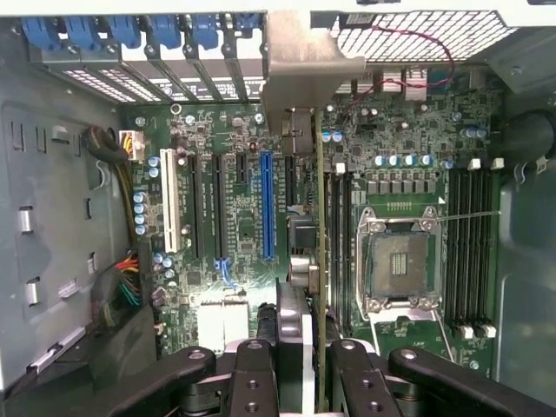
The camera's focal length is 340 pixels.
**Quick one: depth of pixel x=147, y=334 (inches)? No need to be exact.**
Close to 11 inches.

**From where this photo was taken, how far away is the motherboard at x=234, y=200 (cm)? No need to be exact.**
About 30 centimeters from the camera.

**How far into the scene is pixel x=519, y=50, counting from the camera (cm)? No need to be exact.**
21 centimeters, roughly.

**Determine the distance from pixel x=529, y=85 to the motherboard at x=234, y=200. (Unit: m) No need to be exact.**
I'd say 0.23 meters.

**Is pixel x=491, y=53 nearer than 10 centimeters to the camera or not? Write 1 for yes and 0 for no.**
0

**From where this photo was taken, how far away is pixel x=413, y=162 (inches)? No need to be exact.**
Roughly 11 inches from the viewpoint.

